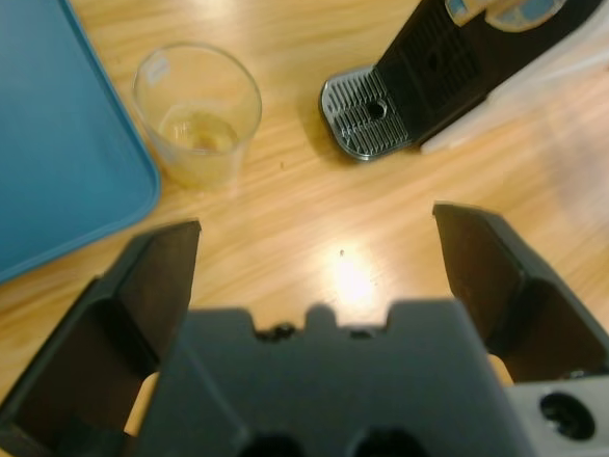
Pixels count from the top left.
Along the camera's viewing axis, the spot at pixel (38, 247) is 22.0 cm out.
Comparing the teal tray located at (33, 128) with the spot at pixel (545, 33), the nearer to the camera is the spot at pixel (545, 33).
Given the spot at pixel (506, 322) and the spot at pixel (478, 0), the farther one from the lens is the spot at pixel (478, 0).
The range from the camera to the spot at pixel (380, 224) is 30.2 cm.
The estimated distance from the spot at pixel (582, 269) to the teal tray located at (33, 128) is 57.6 cm.
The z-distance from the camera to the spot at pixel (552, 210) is 37.1 cm.
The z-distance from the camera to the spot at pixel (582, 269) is 36.8 cm.
